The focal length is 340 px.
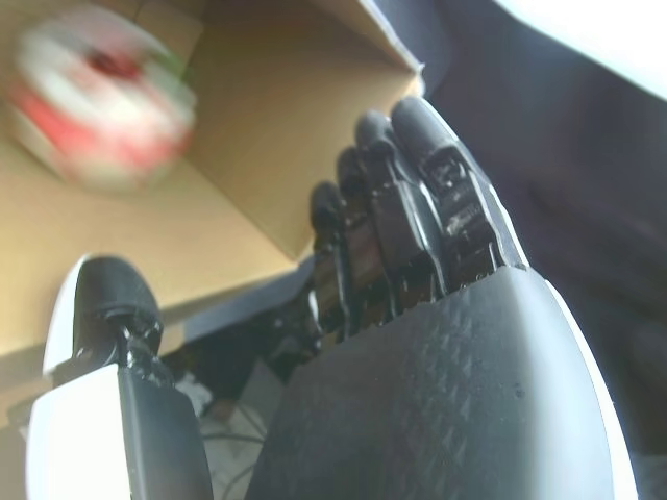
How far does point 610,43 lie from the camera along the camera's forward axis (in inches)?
10.01

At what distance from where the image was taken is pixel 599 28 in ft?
0.819

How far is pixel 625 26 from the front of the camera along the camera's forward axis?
9.28 inches
